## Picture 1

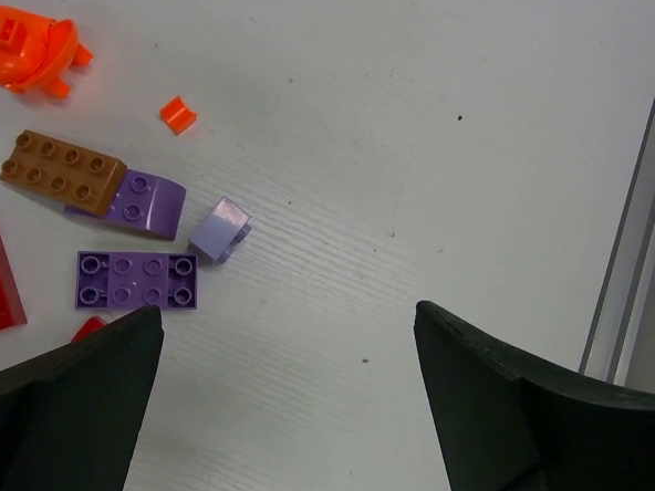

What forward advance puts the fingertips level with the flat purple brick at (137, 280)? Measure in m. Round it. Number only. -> 0.06
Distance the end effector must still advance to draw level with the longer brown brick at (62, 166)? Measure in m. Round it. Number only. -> 0.11
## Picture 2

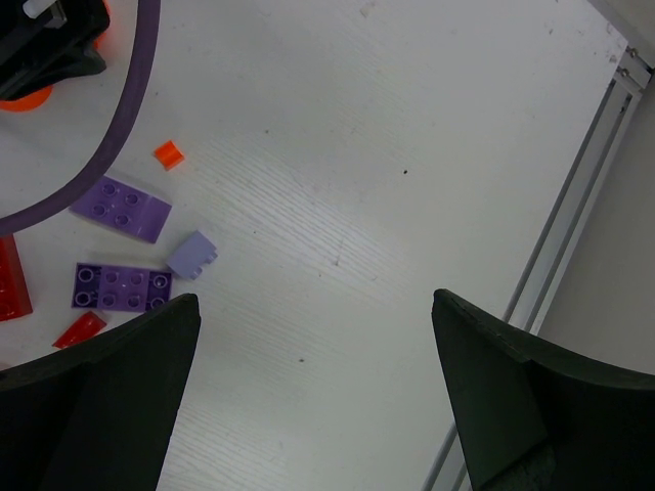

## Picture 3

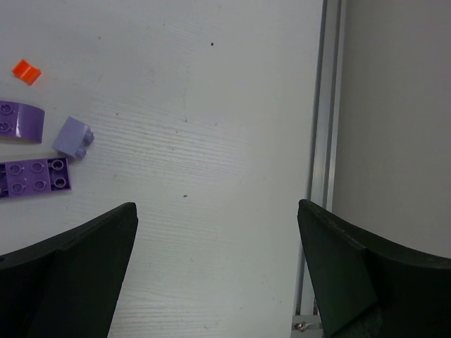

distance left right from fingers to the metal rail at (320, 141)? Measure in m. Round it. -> right by 0.15
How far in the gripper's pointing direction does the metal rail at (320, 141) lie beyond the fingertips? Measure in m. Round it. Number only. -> 0.22
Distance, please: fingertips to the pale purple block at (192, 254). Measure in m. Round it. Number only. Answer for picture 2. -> 0.16
